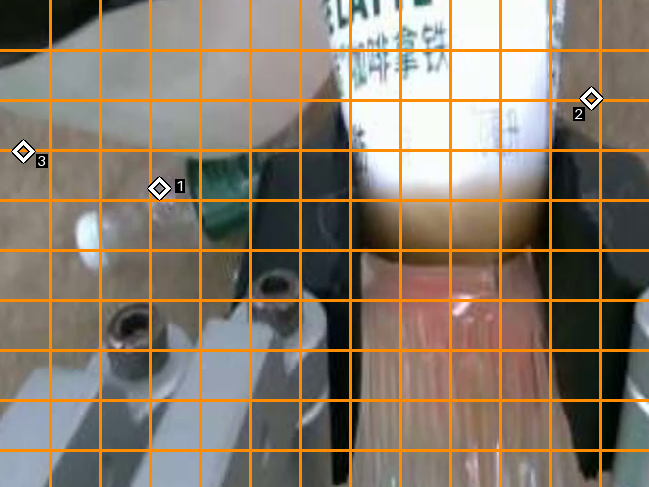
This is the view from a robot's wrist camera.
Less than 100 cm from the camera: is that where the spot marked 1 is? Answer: Yes
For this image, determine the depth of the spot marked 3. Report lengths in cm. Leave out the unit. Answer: 61.7
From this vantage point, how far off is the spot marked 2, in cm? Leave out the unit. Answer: 52.0
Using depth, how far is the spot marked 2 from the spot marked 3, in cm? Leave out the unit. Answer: 47.7
